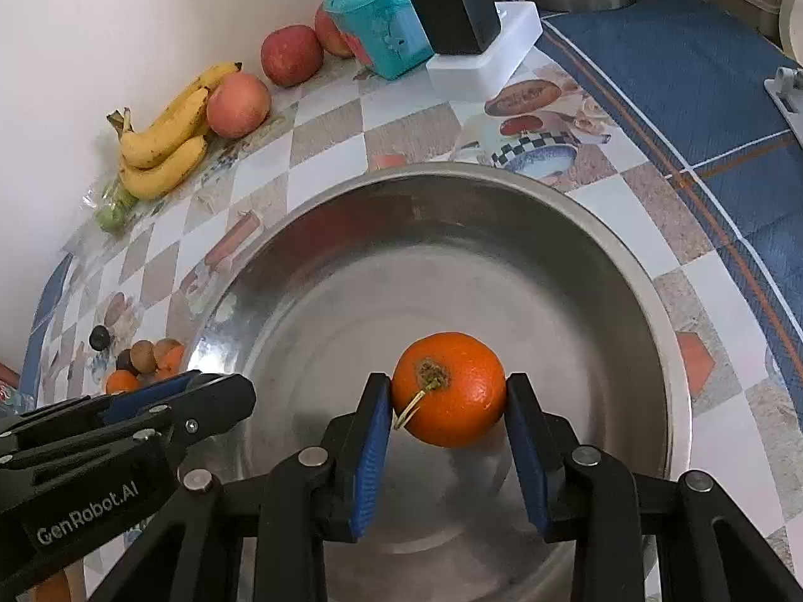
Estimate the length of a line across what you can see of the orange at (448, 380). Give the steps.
Actual span ≈ 3.6 cm
Edge pixels: (448, 332), (448, 448)
Span in the image = 448 - 332 = 116 px
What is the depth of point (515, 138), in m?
0.216
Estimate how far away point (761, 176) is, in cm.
15.2
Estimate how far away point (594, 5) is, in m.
0.271
